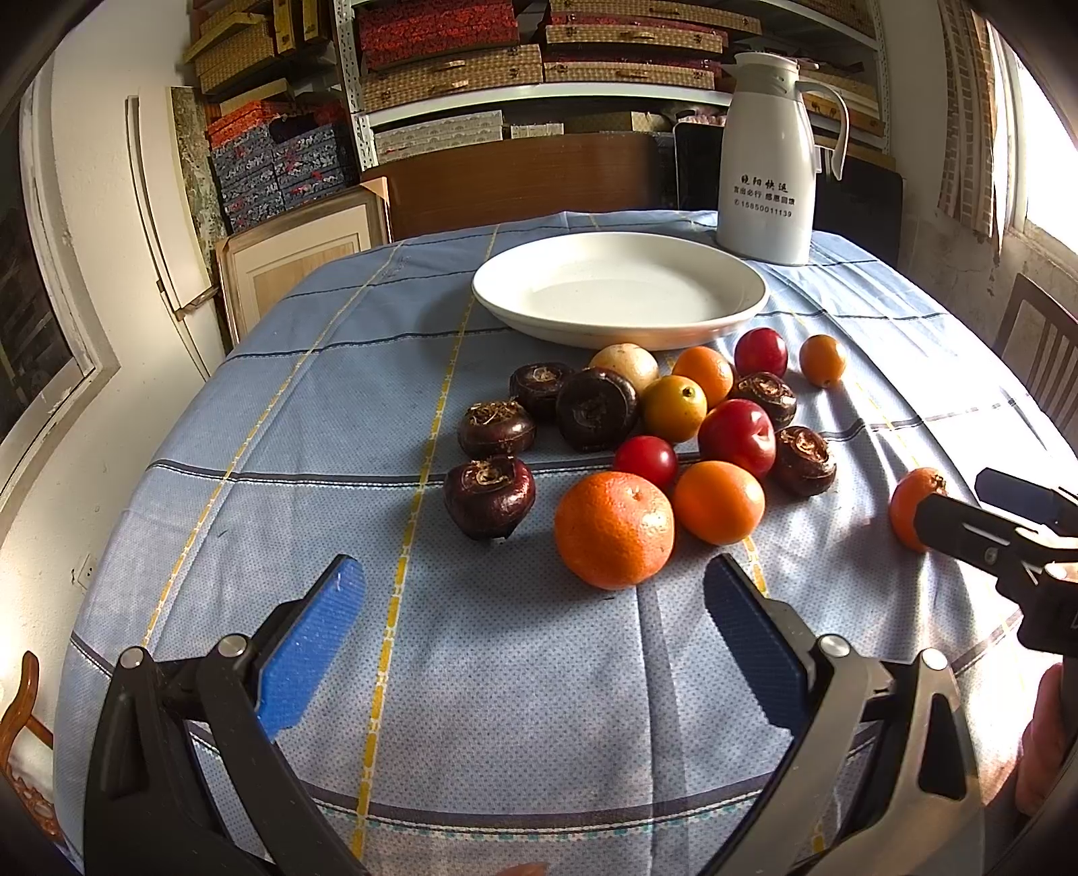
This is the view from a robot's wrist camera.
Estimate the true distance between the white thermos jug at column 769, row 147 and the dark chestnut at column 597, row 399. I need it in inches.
17.7 in
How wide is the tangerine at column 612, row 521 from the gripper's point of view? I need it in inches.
1.8 in
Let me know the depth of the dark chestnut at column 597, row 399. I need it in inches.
8.3 in
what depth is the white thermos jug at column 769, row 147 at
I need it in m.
0.350 m
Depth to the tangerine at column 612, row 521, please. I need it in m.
0.141 m
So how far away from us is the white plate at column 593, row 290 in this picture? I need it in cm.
37.0 cm
